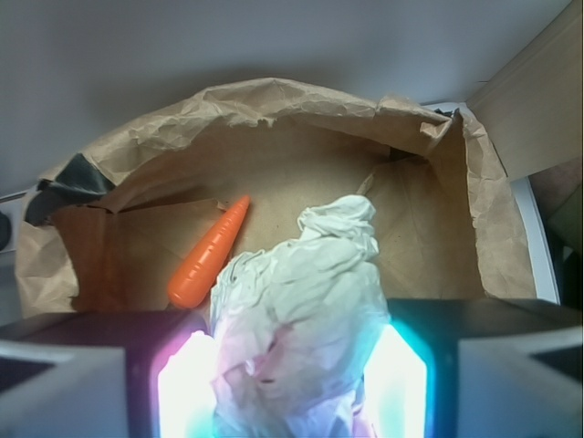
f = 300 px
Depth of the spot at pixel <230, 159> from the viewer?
238 millimeters
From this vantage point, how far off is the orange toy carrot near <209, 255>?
225 millimeters
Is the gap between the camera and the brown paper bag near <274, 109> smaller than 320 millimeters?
yes
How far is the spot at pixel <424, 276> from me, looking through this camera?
232 millimeters
